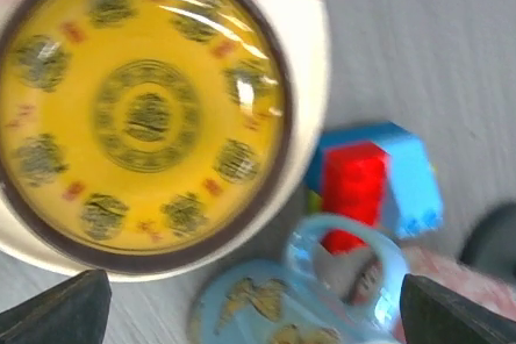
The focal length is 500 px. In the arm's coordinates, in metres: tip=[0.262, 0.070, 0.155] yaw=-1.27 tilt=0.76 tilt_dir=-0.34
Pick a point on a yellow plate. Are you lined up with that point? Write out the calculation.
Yellow plate: pixel (140, 104)
Where the gripper would land if lowered vertically: (132, 193)
Gap right in the picture ≈ 0.005 m
Gap up in the picture ≈ 0.044 m
Picture right, in the arm's axes = (cos(yaw), sin(yaw)) = (cos(-1.27), sin(-1.27)) = (0.296, -0.955)
Picture up, in the arm's axes = (-sin(yaw), cos(yaw)) = (0.955, 0.296)
Move = gap right * picture right + gap up * picture up = 0.005 * (0.296, -0.955) + 0.044 * (0.955, 0.296) = (0.043, 0.008) m
New position = tip + move = (0.262, 0.070) + (0.043, 0.008) = (0.305, 0.078) m
Distance to move = sqrt(0.043^2 + 0.008^2) = 0.044 m
Lined up (within 0.02 m)? 0.044 >= 0.02, so no
